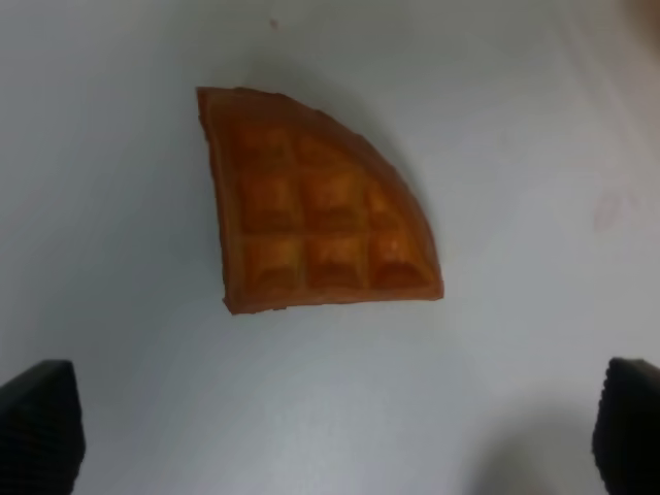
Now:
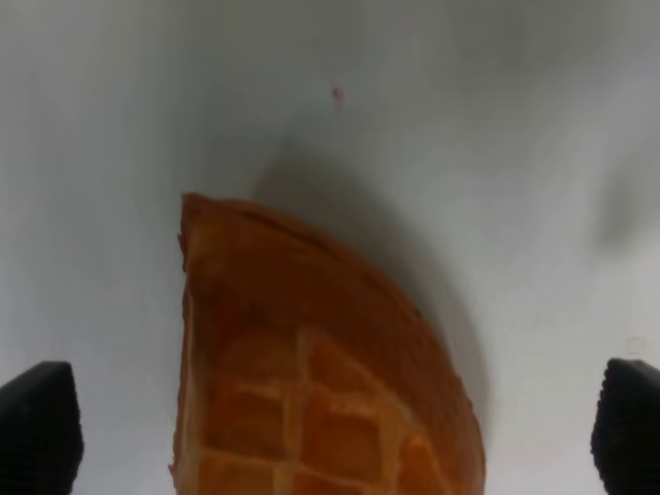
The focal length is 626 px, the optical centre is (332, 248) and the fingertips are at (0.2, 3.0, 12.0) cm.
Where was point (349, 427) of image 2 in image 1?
[329, 192]
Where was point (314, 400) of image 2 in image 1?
[303, 178]
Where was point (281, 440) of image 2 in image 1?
[290, 217]
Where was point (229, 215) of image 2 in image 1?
[226, 89]
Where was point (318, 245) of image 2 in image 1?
[283, 99]
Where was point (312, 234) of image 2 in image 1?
[278, 94]
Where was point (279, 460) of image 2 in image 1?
[293, 232]
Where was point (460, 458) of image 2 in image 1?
[402, 199]
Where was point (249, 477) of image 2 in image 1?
[277, 253]
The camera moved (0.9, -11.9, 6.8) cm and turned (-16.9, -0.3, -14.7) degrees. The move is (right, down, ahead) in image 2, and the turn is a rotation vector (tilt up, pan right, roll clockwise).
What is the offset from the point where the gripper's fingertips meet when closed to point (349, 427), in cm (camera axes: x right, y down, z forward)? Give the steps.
Match in image 1: (329, 192)
Lens distortion: small
Without the rotation = (329, 192) rotated by (16.9, 0.3, 14.7) degrees = (372, -1)
Disparity in y = -1 - 427 = -428 px
Pixels from centre = -1 - 248 = -249 px
Depth = (focal length × move down - pixels from centre × move ahead) / disparity = (626 × (-11.9) - (-249) × 6.8) / (-428) = (-7449.4 - (-1693.2)) / (-428) = -5756.2 / (-428) = 13.4 cm
Right of the camera = (x - centre x) × depth / focal length = (349 - 332) × 13.4 / 626 = 0.4 cm
Down from the camera = (y - centre y) × depth / focal length = (427 - 248) × 13.4 / 626 = 3.8 cm
From the fingertips = (right, down, depth) - fingertips = (0.4, 3.8, 13.4) - (0.2, 3.0, 12.0) = (0.2, 0.8, 1.4) cm
Between the fingers? maybe
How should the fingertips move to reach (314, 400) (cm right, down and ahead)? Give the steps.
Match in image 1: (303, 178)
Lens distortion: small
Without the rotation = (303, 178) rotated by (16.9, 0.3, 14.7) degrees = (349, -24)
Disparity in y = -24 - 400 = -424 px
Pixels from centre = -24 - 248 = -272 px
Depth = (focal length × move down - pixels from centre × move ahead) / disparity = (626 × (-11.9) - (-272) × 6.8) / (-424) = (-7449.4 - (-1849.6)) / (-424) = -5599.8 / (-424) = 13.2 cm
Right of the camera = (x - centre x) × depth / focal length = (314 - 332) × 13.2 / 626 = -0.4 cm
Down from the camera = (y - centre y) × depth / focal length = (400 - 248) × 13.2 / 626 = 3.2 cm
From the fingertips = (right, down, depth) - fingertips = (-0.4, 3.2, 13.2) - (0.2, 3.0, 12.0) = (-0.6, 0.2, 1.2) cm
Between the fingers? maybe
